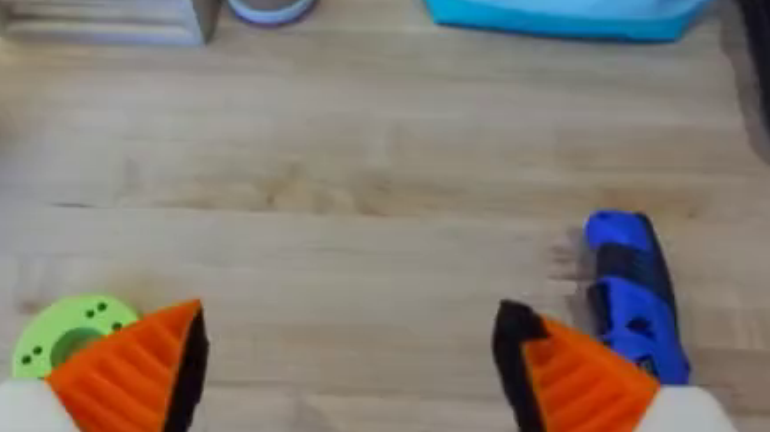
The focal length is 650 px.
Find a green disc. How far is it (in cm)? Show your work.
Location: (80, 317)
Opposite edges: (13, 362), (113, 299)
Apparent size = sqrt((113 - 13)**2 + (362 - 299)**2) = 118 px
True size ~ 7.5 cm
Depth = focal length * true size / apparent size = 650 * 7.5 / 118 = 41.3 cm
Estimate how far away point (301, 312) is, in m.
0.449
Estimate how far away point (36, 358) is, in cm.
42.2
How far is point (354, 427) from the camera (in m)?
0.416
